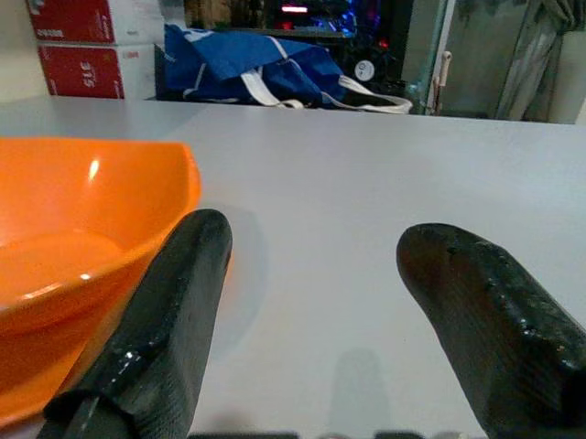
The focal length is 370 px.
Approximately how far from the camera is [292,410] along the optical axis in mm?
151

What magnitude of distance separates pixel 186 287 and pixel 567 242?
302 millimetres

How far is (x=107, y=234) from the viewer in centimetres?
24.2

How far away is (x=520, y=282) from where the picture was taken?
2.66 inches

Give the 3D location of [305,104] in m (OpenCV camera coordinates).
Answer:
(0.026, -0.235, 0.778)

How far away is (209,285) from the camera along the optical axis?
8.4 centimetres

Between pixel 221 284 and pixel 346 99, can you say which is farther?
pixel 346 99

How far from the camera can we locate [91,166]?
253mm

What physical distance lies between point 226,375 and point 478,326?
0.409ft

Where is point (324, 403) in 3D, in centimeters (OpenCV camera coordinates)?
(1.3, 7.8, 15.3)

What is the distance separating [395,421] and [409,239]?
0.089 metres

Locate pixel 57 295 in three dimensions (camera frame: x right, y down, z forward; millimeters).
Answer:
(-76, 25, 118)

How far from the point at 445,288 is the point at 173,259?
0.195 feet

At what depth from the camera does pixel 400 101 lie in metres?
0.796

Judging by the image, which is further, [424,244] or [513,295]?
[424,244]

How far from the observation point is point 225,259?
4.11 inches

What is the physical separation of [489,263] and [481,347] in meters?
0.016

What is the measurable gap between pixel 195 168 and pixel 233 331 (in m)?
0.097

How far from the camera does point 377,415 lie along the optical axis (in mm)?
149

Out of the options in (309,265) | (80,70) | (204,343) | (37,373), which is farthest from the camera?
(80,70)

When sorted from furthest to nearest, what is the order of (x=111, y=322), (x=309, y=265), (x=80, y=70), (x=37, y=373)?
(x=80, y=70) → (x=309, y=265) → (x=37, y=373) → (x=111, y=322)

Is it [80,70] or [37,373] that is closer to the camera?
[37,373]

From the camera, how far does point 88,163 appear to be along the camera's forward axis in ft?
0.831
